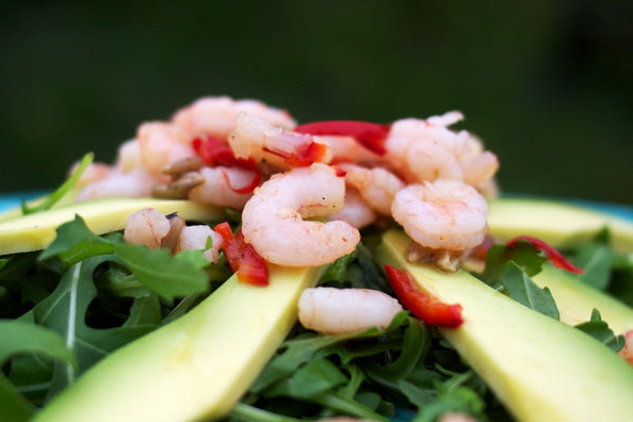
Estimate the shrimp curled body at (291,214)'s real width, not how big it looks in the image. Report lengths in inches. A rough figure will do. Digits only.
1
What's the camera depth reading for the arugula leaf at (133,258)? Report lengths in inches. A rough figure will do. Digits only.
12
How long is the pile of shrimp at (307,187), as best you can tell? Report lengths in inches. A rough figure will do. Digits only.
4
